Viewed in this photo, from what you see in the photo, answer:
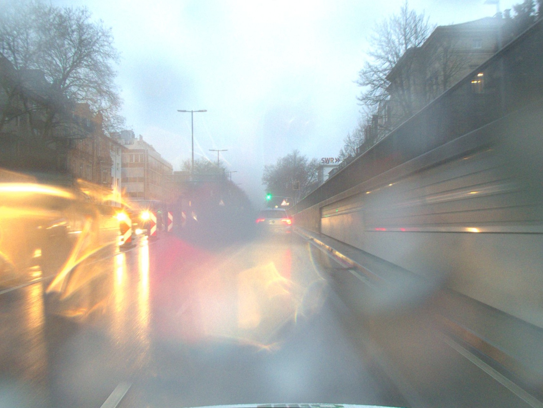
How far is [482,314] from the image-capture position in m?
7.47

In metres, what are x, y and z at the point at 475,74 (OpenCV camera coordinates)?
(3.09, -1.86, 8.28)

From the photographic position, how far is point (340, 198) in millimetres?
20294

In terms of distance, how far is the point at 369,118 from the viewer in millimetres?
40918

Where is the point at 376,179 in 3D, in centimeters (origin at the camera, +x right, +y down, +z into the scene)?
(268, -60, 1396)

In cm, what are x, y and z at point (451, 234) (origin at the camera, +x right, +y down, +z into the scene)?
(288, 46, 875)

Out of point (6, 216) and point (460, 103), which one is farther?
point (6, 216)

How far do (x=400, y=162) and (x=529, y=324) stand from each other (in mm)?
7001

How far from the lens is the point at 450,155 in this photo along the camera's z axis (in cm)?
859

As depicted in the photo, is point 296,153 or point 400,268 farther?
point 296,153

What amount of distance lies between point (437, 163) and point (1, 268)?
26.1 feet

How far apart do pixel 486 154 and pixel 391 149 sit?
21.7 ft

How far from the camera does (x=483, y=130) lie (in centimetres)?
728

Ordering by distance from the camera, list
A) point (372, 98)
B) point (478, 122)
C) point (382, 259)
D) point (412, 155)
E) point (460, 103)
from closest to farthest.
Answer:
point (478, 122), point (460, 103), point (412, 155), point (382, 259), point (372, 98)

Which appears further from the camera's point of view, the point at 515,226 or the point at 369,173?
the point at 369,173

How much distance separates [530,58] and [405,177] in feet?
16.8

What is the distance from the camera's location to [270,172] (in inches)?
2869

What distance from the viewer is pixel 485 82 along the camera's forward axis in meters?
8.11

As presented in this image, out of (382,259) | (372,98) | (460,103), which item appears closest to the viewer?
(460,103)

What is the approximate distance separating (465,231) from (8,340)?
26.5 ft

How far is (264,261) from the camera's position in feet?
74.4

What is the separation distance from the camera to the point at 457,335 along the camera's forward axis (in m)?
6.74

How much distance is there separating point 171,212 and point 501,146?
23.6 metres
